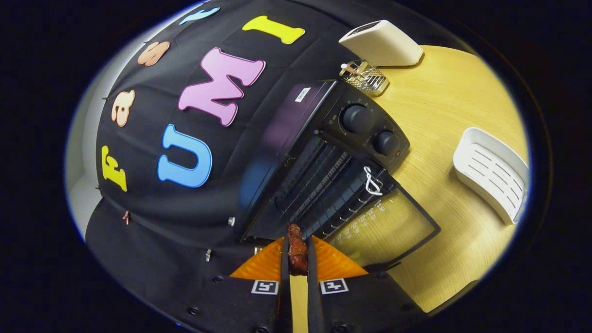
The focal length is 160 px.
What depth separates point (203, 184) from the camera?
0.702 meters

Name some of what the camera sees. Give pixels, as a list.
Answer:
- small wire basket (364, 77)
- white box-like appliance (381, 42)
- black toaster oven (316, 138)
- table (442, 114)
- white slotted tray (491, 173)

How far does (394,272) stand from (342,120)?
259mm

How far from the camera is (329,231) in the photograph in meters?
0.267

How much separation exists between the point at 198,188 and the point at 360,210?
760 mm

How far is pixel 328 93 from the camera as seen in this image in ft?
0.486

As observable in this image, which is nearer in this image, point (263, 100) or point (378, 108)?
point (378, 108)

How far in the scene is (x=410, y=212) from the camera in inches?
7.37

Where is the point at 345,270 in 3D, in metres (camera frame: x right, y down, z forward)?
(0.031, 0.073, 0.075)

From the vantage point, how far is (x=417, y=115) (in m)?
0.232

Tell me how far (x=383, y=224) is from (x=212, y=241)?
940 mm

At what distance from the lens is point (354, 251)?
0.776 ft

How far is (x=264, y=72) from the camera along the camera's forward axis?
1.781ft

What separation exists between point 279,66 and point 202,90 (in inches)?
13.57

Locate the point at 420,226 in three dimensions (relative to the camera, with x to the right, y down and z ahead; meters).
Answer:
(0.180, 0.096, 0.161)

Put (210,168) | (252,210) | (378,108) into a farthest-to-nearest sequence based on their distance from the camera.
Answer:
(210,168) → (252,210) → (378,108)

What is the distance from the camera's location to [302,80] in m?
0.580

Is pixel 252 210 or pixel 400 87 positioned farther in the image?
pixel 400 87
